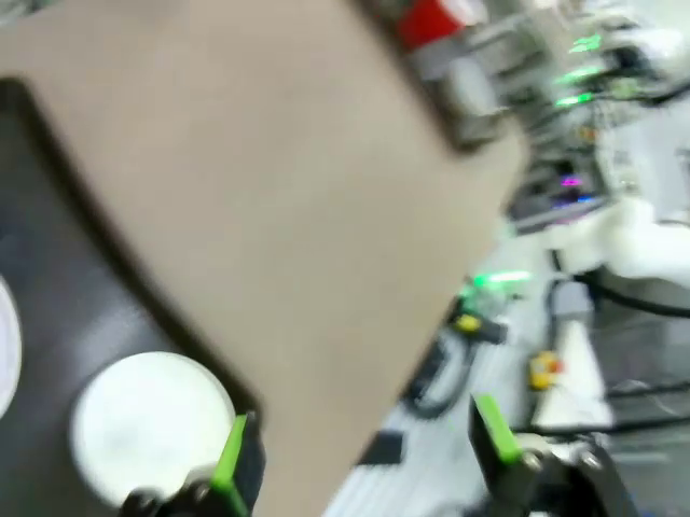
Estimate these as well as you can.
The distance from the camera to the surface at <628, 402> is 91 in.
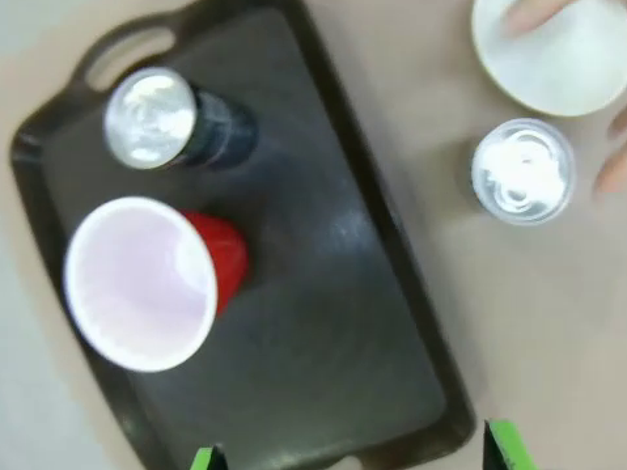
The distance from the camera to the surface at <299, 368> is 14 in.
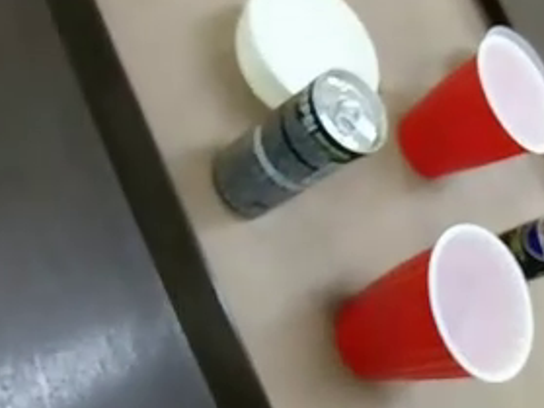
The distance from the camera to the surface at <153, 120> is 17 in.
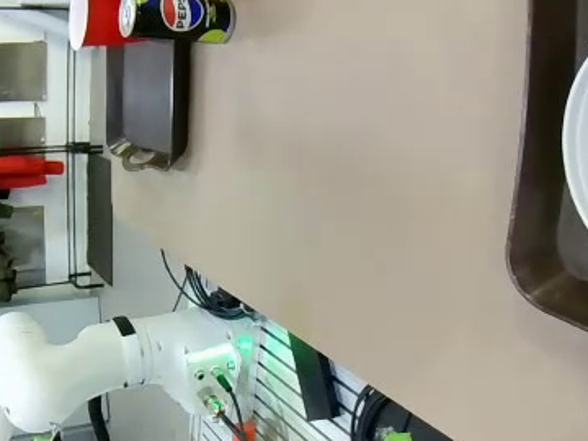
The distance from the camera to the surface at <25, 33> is 133 in.
